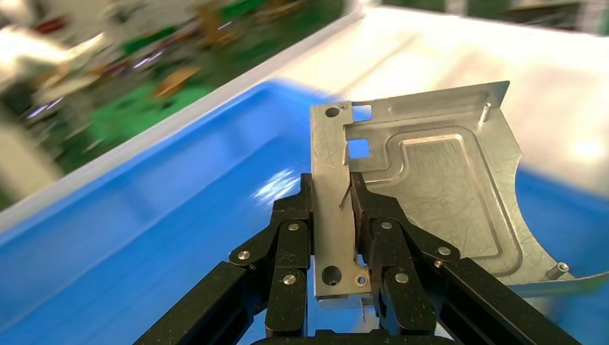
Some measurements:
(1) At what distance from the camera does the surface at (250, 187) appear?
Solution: The surface at (250, 187) sits about 38.1 cm away.
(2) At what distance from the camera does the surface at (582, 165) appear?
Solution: The surface at (582, 165) sits about 33.0 cm away.
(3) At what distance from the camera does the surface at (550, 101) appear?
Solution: The surface at (550, 101) sits about 41.4 cm away.
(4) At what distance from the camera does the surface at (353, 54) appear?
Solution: The surface at (353, 54) sits about 58.4 cm away.
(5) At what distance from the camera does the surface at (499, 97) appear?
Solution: The surface at (499, 97) sits about 18.7 cm away.
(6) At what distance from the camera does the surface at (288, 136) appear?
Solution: The surface at (288, 136) sits about 42.8 cm away.
